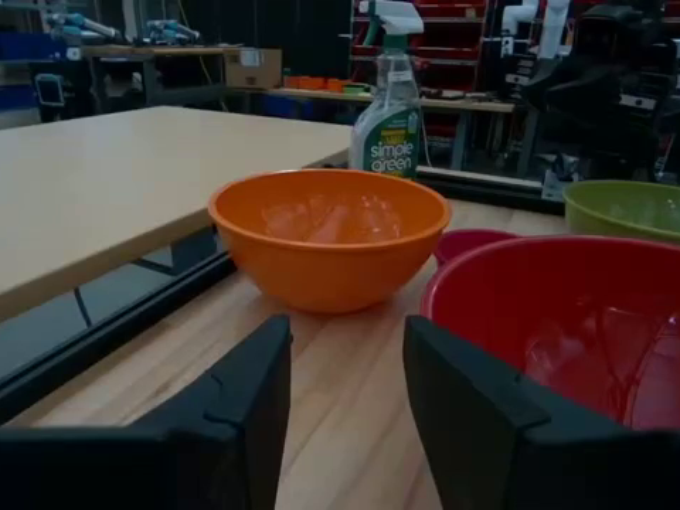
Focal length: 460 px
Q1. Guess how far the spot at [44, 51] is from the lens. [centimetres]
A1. 368.3

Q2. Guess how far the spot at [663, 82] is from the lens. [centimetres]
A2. 47.8

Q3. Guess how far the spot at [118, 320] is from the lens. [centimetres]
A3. 36.9

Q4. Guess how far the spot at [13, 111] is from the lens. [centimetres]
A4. 388.5

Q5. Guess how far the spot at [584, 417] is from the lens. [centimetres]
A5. 6.3

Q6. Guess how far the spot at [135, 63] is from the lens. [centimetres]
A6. 301.4

